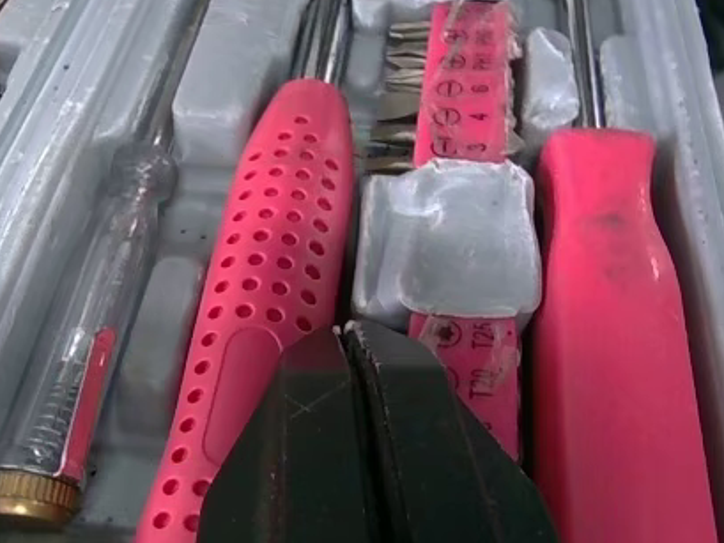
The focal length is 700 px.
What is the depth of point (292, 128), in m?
0.128
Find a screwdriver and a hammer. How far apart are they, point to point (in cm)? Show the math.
Screwdriver: at (618, 432), depth ~ 9.4 cm
Hammer: at (271, 285), depth ~ 11.0 cm
Offset in the image plane ~ 5.1 cm
Depth offset = 11.0 - 9.4 = 1.6 cm
Straight-line distance = sqrt(offset in the image plane**2 + depth offset**2) = sqrt(5.1**2 + 1.6**2) = 5.3 cm
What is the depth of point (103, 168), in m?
0.133
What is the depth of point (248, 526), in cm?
6.3
